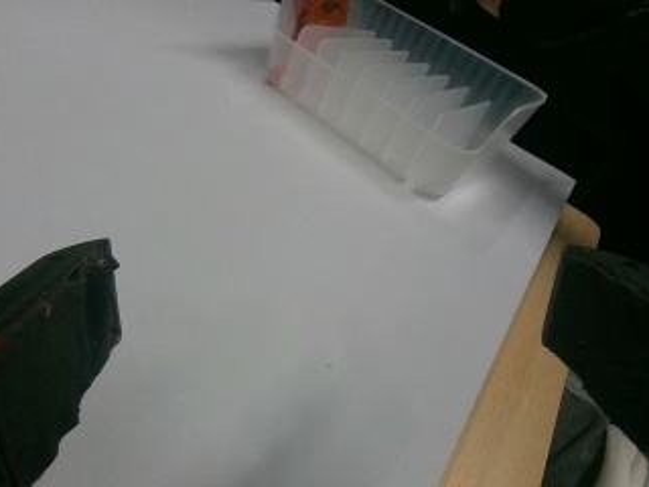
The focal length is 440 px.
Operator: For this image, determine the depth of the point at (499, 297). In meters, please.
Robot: I'd estimate 0.309 m.
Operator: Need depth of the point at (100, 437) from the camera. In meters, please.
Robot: The depth is 0.146 m.
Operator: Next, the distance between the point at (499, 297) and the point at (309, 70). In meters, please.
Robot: approx 0.243 m
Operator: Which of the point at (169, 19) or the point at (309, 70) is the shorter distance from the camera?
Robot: That's the point at (309, 70).
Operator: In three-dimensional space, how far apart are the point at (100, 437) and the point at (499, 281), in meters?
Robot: It comes to 0.274 m.
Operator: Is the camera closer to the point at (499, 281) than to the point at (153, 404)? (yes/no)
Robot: No
